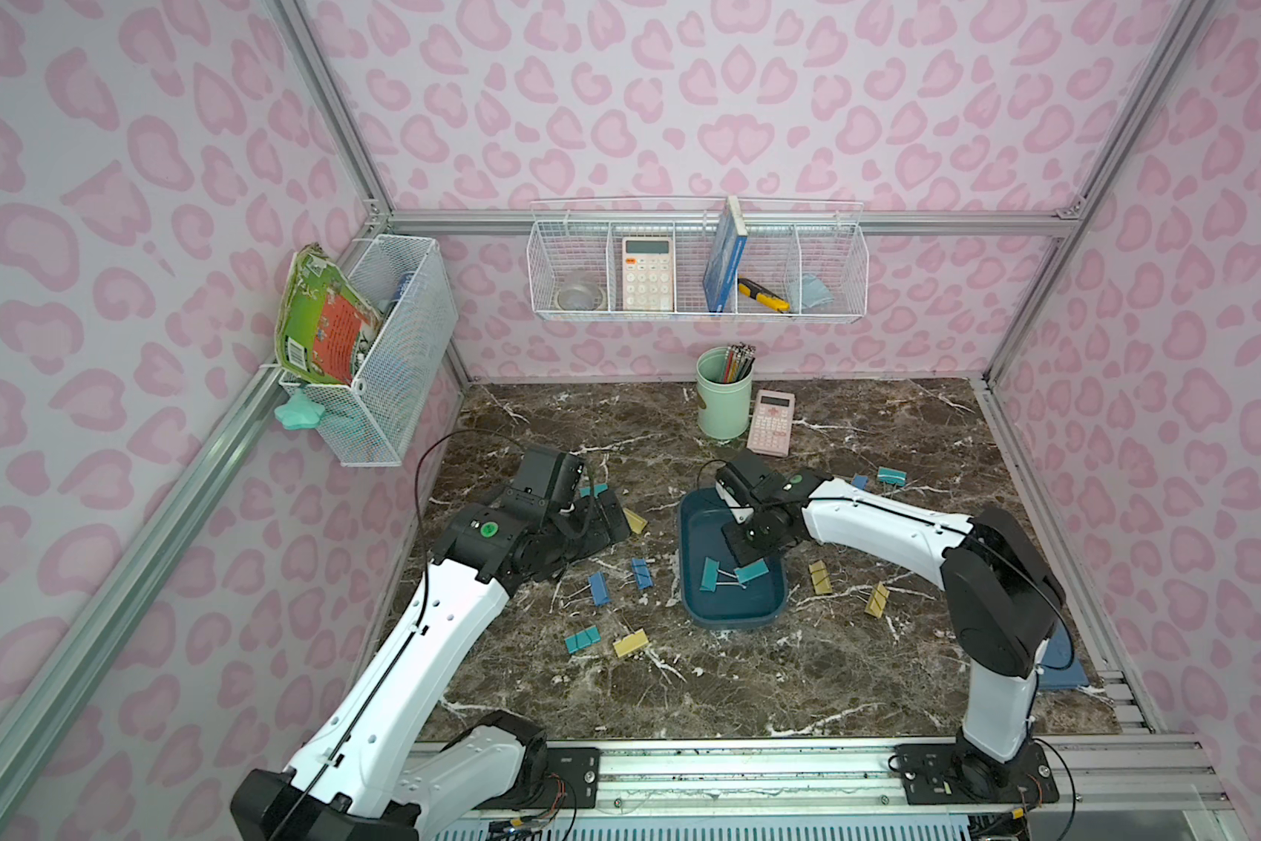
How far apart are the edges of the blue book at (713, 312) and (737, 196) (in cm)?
18.9
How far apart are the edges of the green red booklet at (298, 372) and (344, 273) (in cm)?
16.7
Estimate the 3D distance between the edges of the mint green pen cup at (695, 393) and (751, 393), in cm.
10.6
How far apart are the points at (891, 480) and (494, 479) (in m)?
0.759
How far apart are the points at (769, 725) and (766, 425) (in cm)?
54.3
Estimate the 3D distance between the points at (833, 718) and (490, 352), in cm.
97.3
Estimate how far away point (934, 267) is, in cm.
106.6
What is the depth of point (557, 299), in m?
0.993
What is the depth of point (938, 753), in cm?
75.9
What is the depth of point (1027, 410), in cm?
116.9
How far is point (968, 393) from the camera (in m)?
1.212
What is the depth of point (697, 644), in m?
0.865
